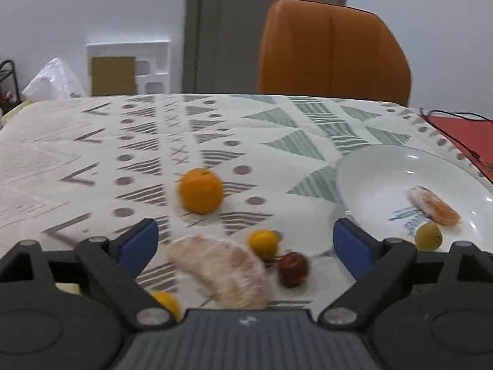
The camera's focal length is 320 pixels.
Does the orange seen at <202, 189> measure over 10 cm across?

No.

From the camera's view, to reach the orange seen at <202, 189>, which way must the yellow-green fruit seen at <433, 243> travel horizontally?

Left.

